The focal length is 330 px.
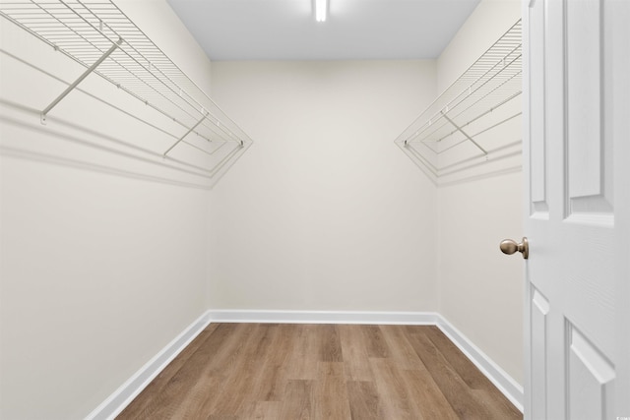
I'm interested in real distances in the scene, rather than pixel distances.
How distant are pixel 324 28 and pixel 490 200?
5.47 ft

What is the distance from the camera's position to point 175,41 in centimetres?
227

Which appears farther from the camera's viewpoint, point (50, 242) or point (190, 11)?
point (190, 11)

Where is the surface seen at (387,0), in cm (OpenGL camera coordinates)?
(46, 135, -214)

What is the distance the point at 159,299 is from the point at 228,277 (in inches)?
37.4

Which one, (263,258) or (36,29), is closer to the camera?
(36,29)

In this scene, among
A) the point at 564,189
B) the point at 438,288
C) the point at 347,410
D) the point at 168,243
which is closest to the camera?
the point at 564,189

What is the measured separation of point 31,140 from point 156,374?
146 centimetres

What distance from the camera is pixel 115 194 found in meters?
1.61

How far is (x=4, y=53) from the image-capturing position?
1.04 m

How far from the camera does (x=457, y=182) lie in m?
2.53

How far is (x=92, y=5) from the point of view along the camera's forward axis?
145 cm

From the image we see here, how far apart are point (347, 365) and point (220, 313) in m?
1.38

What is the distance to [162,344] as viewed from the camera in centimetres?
211

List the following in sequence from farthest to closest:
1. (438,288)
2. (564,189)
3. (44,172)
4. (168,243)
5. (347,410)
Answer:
(438,288)
(168,243)
(347,410)
(44,172)
(564,189)

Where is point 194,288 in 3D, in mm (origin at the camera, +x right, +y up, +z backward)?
(-960, -627, -2660)

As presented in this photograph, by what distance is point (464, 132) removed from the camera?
216 cm

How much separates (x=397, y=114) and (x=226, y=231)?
1.83 metres

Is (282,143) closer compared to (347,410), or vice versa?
(347,410)

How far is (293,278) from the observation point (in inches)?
117

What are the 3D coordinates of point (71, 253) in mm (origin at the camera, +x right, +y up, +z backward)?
(-974, -173, -1337)

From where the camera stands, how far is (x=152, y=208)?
1.96 metres

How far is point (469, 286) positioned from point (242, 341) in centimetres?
168
